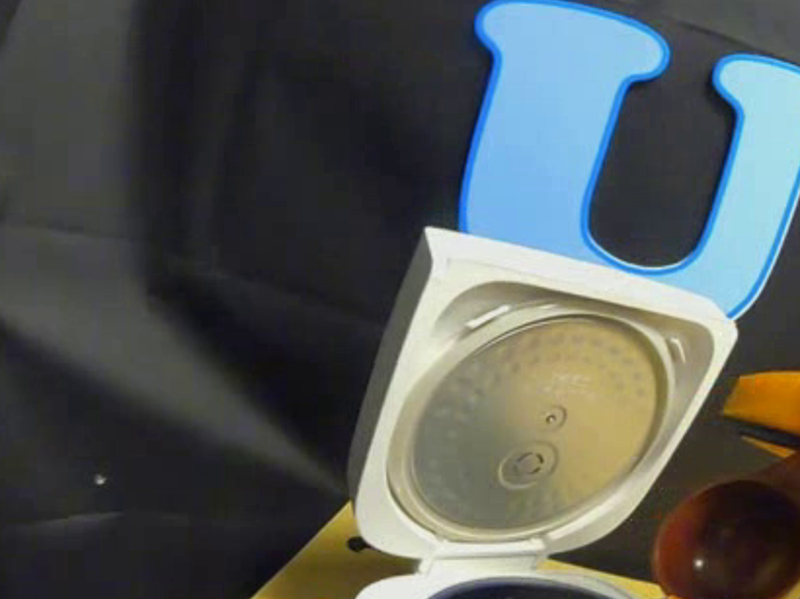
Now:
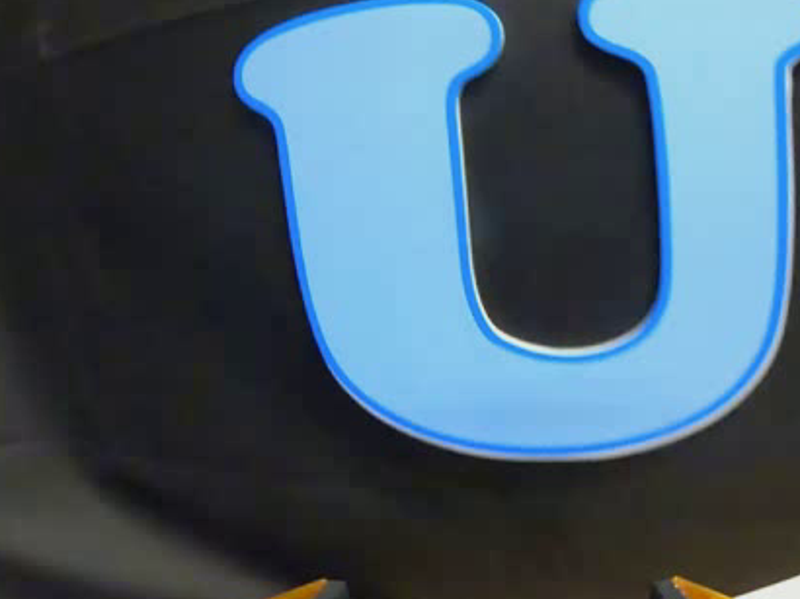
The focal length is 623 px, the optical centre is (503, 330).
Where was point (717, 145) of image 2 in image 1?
[760, 170]
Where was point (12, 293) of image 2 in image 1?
[159, 109]
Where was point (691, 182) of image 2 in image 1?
[738, 186]
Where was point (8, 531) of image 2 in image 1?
[43, 316]
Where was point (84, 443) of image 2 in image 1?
[164, 255]
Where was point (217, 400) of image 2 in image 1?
[333, 242]
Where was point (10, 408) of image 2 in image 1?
[107, 207]
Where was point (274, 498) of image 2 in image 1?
[334, 334]
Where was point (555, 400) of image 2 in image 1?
hidden
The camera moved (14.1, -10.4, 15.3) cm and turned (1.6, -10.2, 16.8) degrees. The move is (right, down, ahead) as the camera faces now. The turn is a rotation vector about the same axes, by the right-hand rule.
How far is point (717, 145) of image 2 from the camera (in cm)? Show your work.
Match in image 1: (760, 170)
Lens distortion: too large to triangulate
Estimated depth ≈ 30.1 cm
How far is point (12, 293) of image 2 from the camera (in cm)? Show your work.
Match in image 1: (159, 109)
Lens distortion: too large to triangulate
Estimated depth ≈ 44.0 cm
